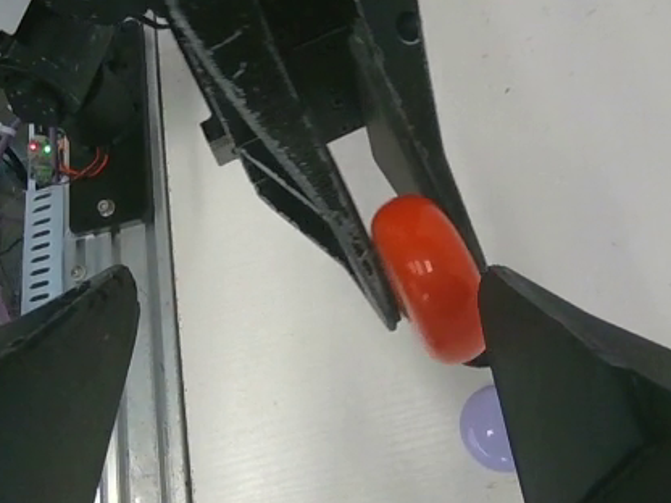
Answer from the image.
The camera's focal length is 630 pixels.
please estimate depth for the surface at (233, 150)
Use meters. Approx. 0.223 m
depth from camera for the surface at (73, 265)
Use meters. Approx. 0.491 m
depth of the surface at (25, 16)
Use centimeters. Approx. 37.2 cm
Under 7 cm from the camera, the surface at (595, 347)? Nope
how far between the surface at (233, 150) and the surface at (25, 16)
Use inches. Approx. 9.5 in
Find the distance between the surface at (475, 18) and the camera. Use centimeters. Approx. 48.8 cm
